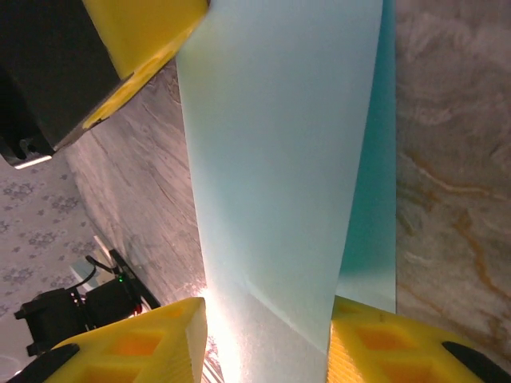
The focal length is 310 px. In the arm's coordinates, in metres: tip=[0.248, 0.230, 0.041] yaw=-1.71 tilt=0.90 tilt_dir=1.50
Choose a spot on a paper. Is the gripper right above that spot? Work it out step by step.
Paper: at (279, 159)
Where the gripper would land: (316, 272)
Offset right in the picture ~ -0.018 m
Offset up in the picture ~ 0.036 m
Picture right, in the arm's axes = (cos(yaw), sin(yaw)) = (cos(-1.71), sin(-1.71)) = (-0.139, -0.990)
Picture up, in the arm's axes = (-sin(yaw), cos(yaw)) = (0.990, -0.139)
Move = offset right * picture right + offset up * picture up = -0.018 * (-0.139, -0.990) + 0.036 * (0.990, -0.139) = (0.038, 0.013) m
Target = tip + move = (0.248, 0.230) + (0.038, 0.013) = (0.286, 0.243) m
Length of the move = sqrt(0.038**2 + 0.013**2) = 0.040 m
Lined up (within 0.02 m)? 0.040 >= 0.02, so no
